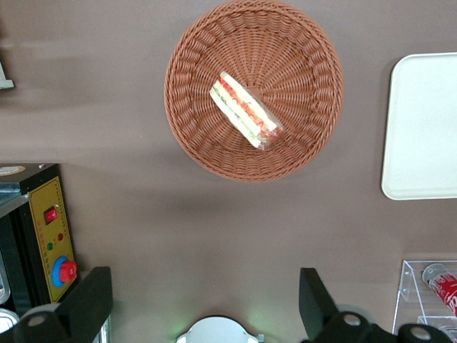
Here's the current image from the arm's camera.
Which lateral side of the fingertips, as seen in the photo, is the sandwich on?
Answer: right
With respect to the round reddish-brown wicker basket at (193, 59), what is the relative position of the sandwich at (246, 111) along the camera's left/right, up/down and forward/back axes? Report lengths in inches. Positive means right and down and forward.
Answer: 3.5, 3.8, -1.8
